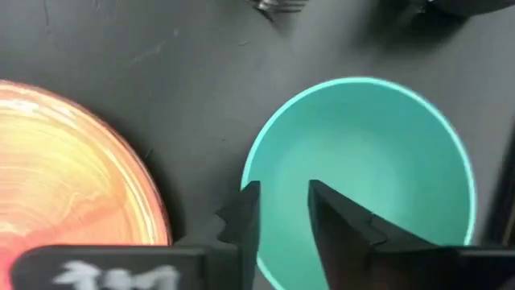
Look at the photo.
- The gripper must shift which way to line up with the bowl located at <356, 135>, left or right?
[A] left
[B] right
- [B] right
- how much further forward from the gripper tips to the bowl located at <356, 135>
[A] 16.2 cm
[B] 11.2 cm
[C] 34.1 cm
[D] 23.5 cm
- [B] 11.2 cm
